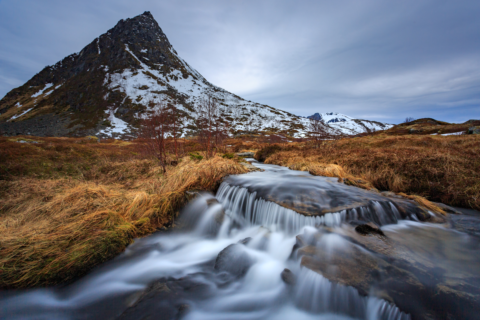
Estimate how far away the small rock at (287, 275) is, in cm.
277.7
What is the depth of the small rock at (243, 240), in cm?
365.8
